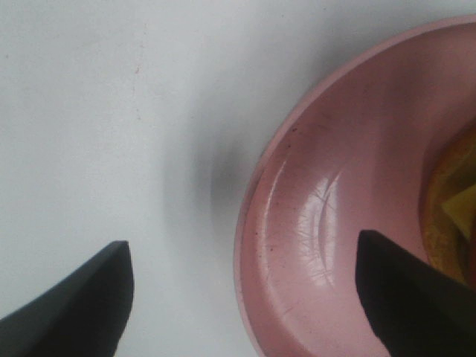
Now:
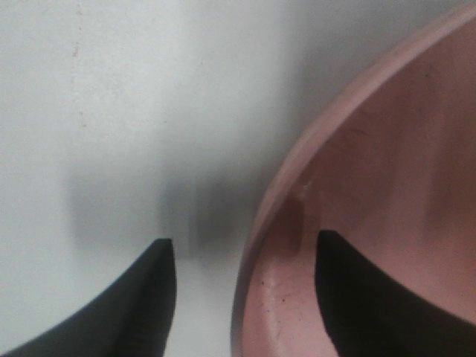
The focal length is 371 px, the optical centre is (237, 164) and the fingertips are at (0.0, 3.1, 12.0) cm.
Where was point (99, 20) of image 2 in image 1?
[153, 51]
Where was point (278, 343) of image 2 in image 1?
[268, 284]
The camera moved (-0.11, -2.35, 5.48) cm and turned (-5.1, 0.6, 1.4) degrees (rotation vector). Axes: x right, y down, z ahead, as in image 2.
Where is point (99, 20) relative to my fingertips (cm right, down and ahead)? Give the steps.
In image 1: (153, 51)
Lens distortion: small
Corrected for the turn = (153, 51) rotated by (5.1, -0.6, -1.4) degrees = (143, 16)
Parallax in x = 143 − 99 = 44 px
Pixels from centre = 143 − 237 = -94 px
Depth = (focal length × move right − pixels from centre × move ahead) / parallax = (371 × (-0.11) − (-94) × 5.48) / 44 = (-40.81 − (-515.12)) / 44 = 474.31 / 44 = 10.8 cm
Right of the camera = (x − centre x) × depth / focal length = (99 − 237) × 10.8 / 371 = -4.0 cm
Down from the camera = (y − centre y) × depth / focal length = (20 − 164) × 10.8 / 371 = -4.2 cm
Offset = (right, down, depth) − fingertips = (-4.0, -4.2, 10.8) − (0.0, 3.1, 12.0) = (-4.0, -7.3, -1.2) cm
If I closed now, would that point be between the fingertips? no
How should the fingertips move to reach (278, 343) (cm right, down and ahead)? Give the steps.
In image 1: (268, 284)
Lens distortion: small
Corrected for the turn = (268, 284) rotated by (5.1, -0.6, -1.4) degrees = (266, 248)
Parallax in y = 248 − 343 = -95 px
Pixels from centre = 248 − 164 = 84 px
Depth = (focal length × move down − pixels from centre × move ahead) / parallax = (371 × (-2.35) − 84 × 5.48) / (-95) = (-871.85 − 460.32) / (-95) = -1332.17 / (-95) = 14.0 cm
Right of the camera = (x − centre x) × depth / focal length = (278 − 237) × 14.0 / 371 = 1.5 cm
Down from the camera = (y − centre y) × depth / focal length = (343 − 164) × 14.0 / 371 = 6.8 cm
Offset = (right, down, depth) − fingertips = (1.5, 6.8, 14.0) − (0.0, 3.1, 12.0) = (1.5, 3.7, 2.0) cm
If I closed now, would that point be between the fingertips? no
